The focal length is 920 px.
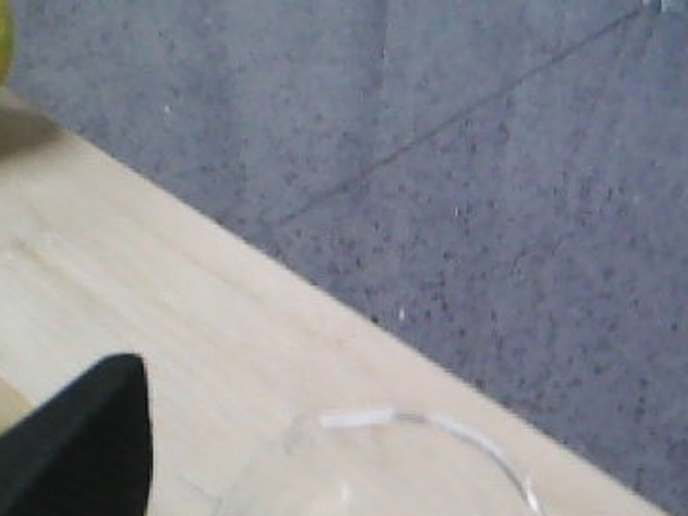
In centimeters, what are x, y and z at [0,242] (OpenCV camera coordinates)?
(-10.1, -0.5, 29.1)

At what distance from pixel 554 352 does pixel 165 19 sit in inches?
11.54

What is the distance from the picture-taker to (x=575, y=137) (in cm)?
39.0

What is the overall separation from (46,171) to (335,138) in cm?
11.5

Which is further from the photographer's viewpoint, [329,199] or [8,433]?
[329,199]

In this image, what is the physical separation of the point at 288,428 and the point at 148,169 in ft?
0.521

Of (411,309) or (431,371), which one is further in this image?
(411,309)

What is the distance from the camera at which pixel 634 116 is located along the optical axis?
40.5 centimetres

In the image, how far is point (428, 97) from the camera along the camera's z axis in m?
0.417

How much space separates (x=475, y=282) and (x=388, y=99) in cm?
13.4

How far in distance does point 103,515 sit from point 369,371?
0.157m

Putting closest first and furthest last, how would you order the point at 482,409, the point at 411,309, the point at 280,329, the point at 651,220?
the point at 482,409 → the point at 280,329 → the point at 411,309 → the point at 651,220

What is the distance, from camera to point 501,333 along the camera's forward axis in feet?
0.949

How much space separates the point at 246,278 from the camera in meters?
0.279

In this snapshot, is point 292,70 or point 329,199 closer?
point 329,199

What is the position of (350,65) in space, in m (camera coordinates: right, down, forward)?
(0.003, -0.093, 0.442)

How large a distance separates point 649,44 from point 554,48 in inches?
2.10

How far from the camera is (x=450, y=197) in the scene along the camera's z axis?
0.350 metres

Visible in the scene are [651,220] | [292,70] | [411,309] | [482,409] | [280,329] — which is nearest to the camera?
[482,409]

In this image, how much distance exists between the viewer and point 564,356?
11.06 inches

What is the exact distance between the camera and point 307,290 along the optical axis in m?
0.275

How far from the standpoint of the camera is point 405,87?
423 millimetres

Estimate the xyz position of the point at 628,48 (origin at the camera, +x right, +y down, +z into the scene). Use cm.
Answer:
(14.9, -11.0, 46.7)
